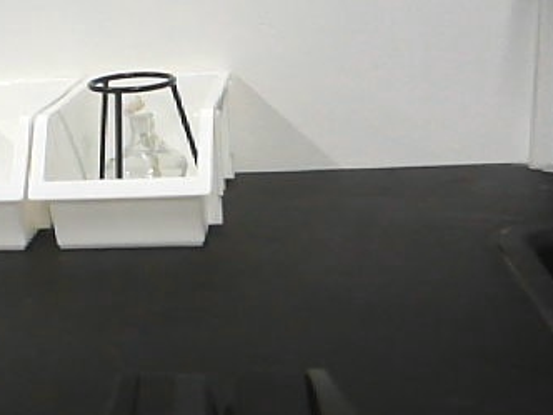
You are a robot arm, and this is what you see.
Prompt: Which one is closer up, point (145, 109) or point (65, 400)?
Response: point (65, 400)

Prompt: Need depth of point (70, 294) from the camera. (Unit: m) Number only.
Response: 0.632

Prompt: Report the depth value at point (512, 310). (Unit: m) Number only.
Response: 0.582

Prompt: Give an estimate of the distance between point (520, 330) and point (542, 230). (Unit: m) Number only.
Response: 0.188

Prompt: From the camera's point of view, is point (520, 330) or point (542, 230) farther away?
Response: point (542, 230)

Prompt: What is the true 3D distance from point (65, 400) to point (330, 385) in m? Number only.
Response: 0.415

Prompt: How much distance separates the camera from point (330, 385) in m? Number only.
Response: 0.109

